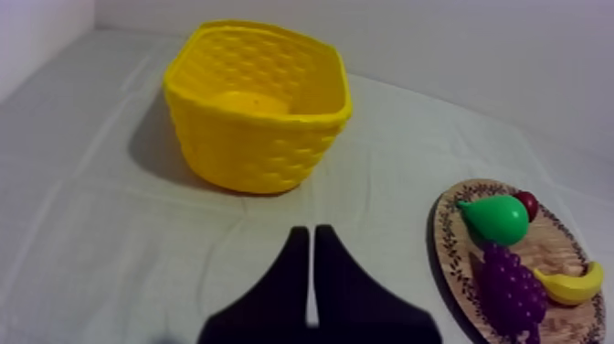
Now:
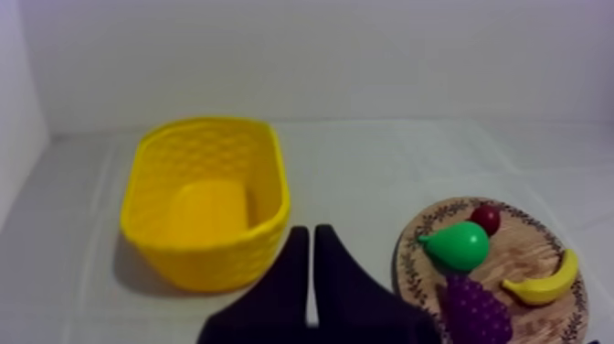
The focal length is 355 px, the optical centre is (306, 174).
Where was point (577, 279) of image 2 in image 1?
[599, 293]
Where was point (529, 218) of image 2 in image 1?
[560, 223]
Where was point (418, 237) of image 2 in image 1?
[458, 202]
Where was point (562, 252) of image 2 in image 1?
[586, 264]
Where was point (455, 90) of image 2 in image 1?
[507, 90]
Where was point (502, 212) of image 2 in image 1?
[535, 209]
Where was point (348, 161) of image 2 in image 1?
[395, 119]
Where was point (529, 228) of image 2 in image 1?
[559, 232]
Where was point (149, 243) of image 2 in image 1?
[192, 99]
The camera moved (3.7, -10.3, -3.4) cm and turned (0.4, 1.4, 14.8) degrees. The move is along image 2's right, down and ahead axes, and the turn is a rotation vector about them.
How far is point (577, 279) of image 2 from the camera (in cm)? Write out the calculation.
Match in image 1: (599, 293)
Lens distortion: too large to triangulate
Estimated depth ≈ 42.9 cm
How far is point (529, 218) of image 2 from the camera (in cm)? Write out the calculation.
Match in image 1: (560, 223)
Lens distortion: too large to triangulate
Estimated depth ≈ 54.1 cm
